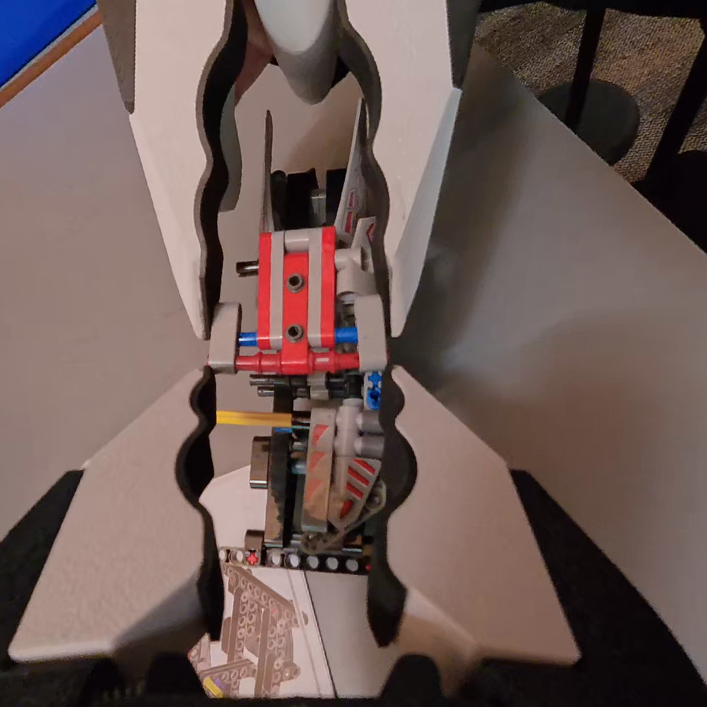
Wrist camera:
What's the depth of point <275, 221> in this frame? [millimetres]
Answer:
182
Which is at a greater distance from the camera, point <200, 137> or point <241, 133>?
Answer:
point <241, 133>
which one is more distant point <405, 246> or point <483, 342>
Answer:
point <483, 342>
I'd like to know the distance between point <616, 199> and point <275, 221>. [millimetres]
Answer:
156
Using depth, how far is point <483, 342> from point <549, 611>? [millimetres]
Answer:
164
